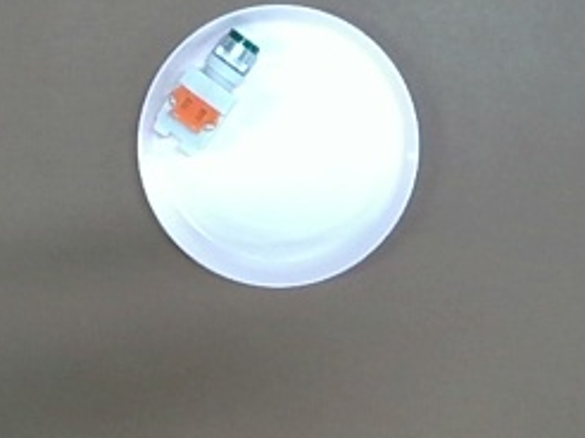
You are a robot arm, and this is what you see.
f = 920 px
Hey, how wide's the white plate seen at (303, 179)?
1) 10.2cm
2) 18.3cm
2

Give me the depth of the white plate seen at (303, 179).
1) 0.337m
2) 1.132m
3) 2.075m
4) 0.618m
4

